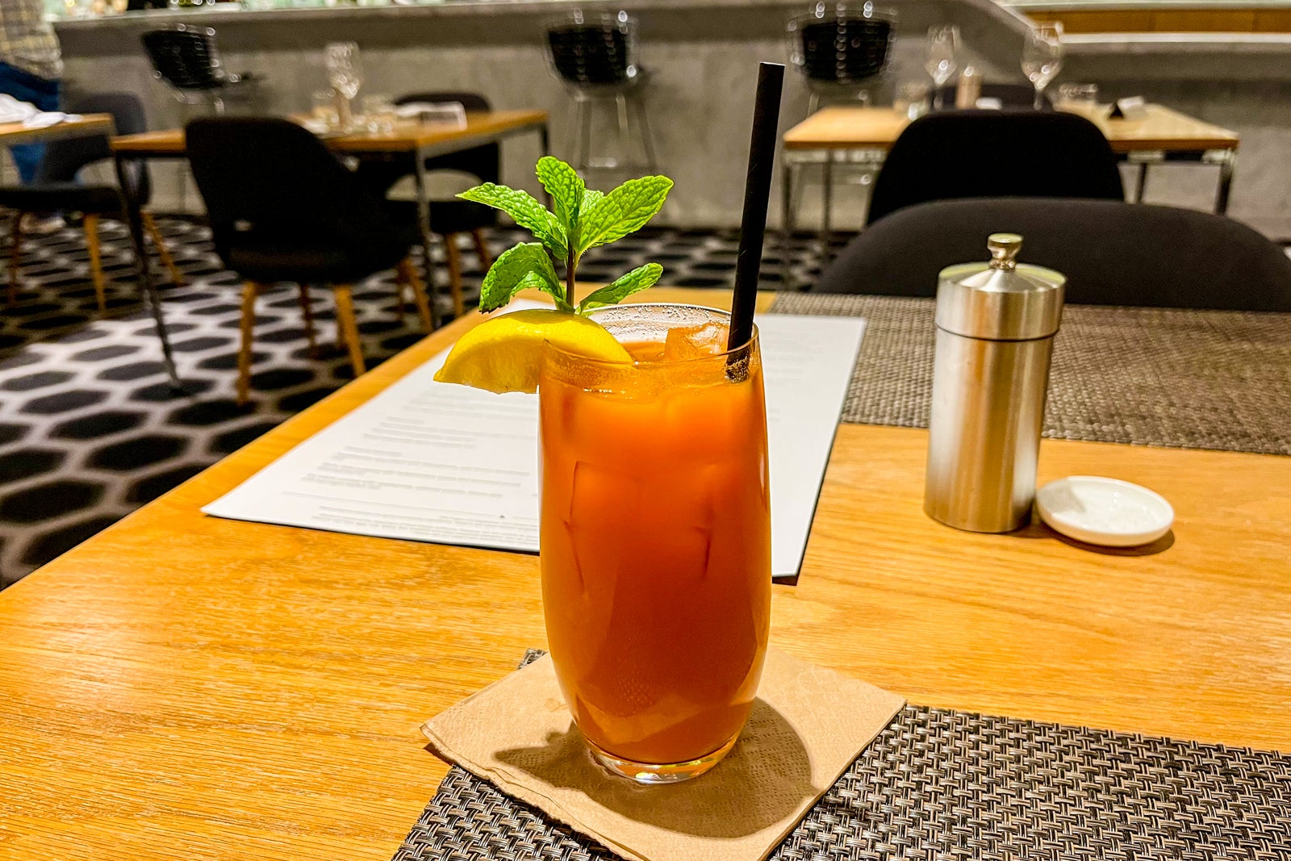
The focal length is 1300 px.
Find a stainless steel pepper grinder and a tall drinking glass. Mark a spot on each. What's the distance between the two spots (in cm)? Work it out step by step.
Stainless steel pepper grinder: at (991, 389), depth ≈ 49.6 cm
Tall drinking glass: at (655, 537), depth ≈ 36.1 cm
Difference in the image plane ≈ 13.7 cm
Depth difference = 49.6 − 36.1 = 13.5 cm
Total distance = √(difference in the image plane² + depth difference²) = √(13.7² + 13.5²) = 19.2 cm
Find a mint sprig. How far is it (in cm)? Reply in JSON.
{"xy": [568, 234], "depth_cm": 37.5}
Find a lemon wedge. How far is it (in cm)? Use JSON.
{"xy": [523, 348], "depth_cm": 36.5}
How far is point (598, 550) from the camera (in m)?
0.37
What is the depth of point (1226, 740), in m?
0.40
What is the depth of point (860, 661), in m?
0.44
